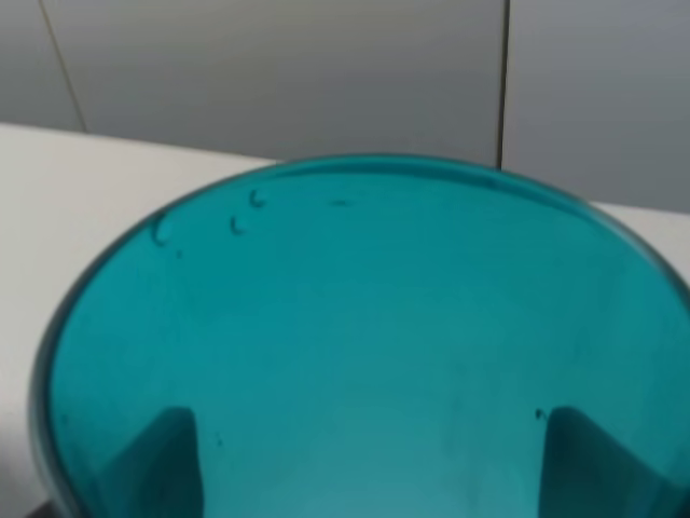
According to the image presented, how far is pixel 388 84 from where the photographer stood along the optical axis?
499 mm

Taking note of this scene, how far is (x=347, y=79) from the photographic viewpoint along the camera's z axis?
50.9cm

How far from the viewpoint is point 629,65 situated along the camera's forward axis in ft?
1.367

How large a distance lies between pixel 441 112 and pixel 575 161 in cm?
10.3

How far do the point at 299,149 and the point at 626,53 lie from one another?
26.7 centimetres

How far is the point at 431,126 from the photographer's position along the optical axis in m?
0.505

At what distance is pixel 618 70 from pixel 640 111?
3.1 centimetres

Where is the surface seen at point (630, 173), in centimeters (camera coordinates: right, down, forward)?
(19.4, -6.0, 45.5)

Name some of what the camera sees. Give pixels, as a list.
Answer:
- cup (356, 325)

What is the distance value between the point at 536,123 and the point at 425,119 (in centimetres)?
8.3

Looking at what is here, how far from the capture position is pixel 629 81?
42.2 centimetres

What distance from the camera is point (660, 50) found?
1.325 feet

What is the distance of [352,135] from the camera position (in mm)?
538

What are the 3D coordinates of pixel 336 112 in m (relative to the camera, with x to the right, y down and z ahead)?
(-0.008, -0.119, 0.531)

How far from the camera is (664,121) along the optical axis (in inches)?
16.74
